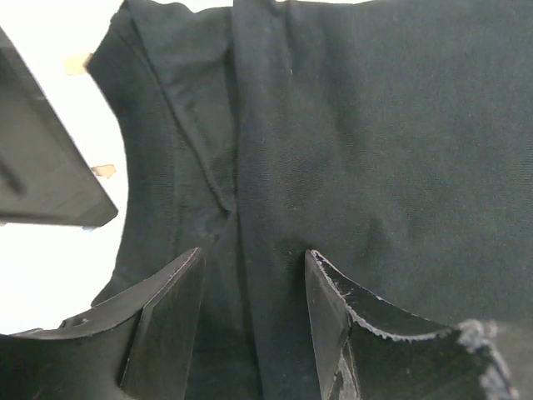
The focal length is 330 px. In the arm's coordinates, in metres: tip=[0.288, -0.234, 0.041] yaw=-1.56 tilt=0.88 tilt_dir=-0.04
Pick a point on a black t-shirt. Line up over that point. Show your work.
Black t-shirt: at (375, 125)
Spot straight below the gripper: (253, 253)
Gap right in the picture: about 0.060 m
Gap up in the picture: about 0.063 m
Picture right, in the arm's axes = (cos(yaw), sin(yaw)) = (cos(-1.56), sin(-1.56)) = (0.011, -1.000)
Picture up, in the arm's axes = (-sin(yaw), cos(yaw)) = (1.000, 0.011)
Move = gap right * picture right + gap up * picture up = 0.060 * (0.011, -1.000) + 0.063 * (1.000, 0.011) = (0.064, -0.059) m
Target = tip + move = (0.288, -0.234) + (0.064, -0.059) = (0.352, -0.293) m
Length of the move = sqrt(0.064^2 + (-0.059)^2) = 0.087 m
Lined up already (within 0.02 m)? 0.087 >= 0.02, so no
